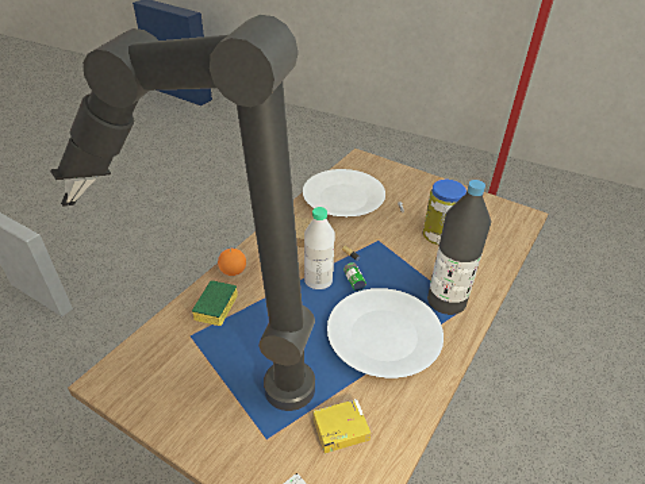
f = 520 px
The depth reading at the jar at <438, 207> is 1.24 m.
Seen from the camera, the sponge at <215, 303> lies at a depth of 1.10 m.
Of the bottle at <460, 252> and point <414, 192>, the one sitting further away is point <414, 192>.
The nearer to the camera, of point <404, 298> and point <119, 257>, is point <404, 298>.
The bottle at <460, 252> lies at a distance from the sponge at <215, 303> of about 0.52 m.
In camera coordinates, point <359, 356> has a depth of 1.03 m.
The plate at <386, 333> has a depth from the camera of 1.08 m.
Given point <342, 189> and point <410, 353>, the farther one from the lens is point <342, 189>.
